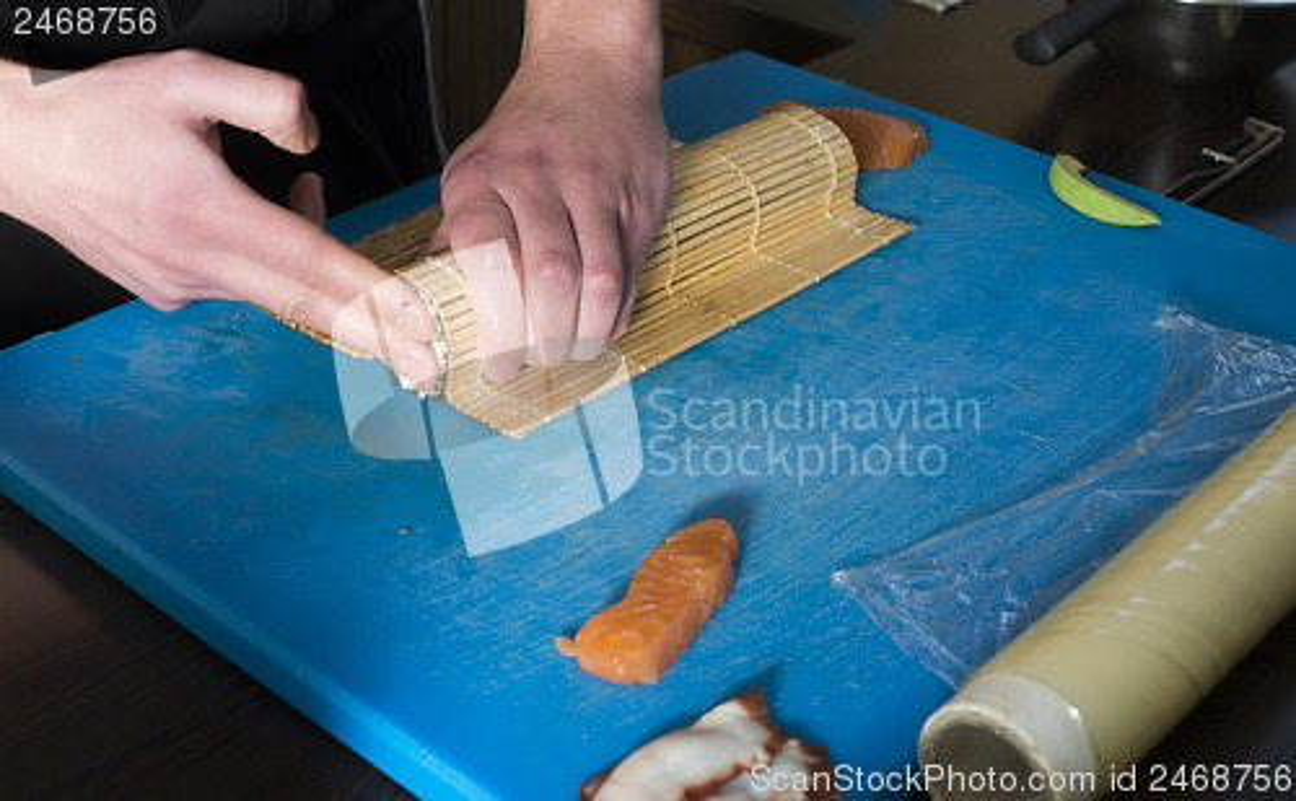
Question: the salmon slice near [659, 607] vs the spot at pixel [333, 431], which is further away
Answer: spot at pixel [333, 431]

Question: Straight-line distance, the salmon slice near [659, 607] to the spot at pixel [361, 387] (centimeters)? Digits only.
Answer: 22.1

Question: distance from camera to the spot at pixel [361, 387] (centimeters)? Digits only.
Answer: 94.0

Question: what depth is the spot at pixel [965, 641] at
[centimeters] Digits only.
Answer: 80.1

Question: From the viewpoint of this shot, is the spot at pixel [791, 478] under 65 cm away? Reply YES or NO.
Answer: NO

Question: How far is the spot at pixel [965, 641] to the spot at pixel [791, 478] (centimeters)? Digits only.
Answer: 12.7

